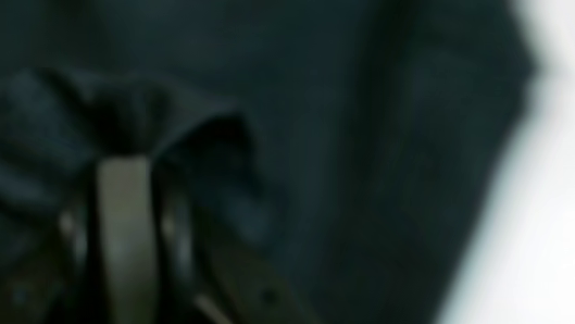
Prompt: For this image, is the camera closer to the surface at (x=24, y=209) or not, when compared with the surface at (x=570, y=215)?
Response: yes

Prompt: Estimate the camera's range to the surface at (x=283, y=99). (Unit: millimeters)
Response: 129

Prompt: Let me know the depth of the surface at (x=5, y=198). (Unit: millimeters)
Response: 110

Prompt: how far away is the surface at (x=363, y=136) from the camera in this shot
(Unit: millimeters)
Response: 129

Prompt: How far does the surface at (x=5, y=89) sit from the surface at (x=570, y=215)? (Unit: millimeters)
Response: 119

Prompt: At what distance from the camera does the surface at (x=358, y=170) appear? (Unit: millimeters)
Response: 125

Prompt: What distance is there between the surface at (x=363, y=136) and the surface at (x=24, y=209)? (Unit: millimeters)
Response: 70

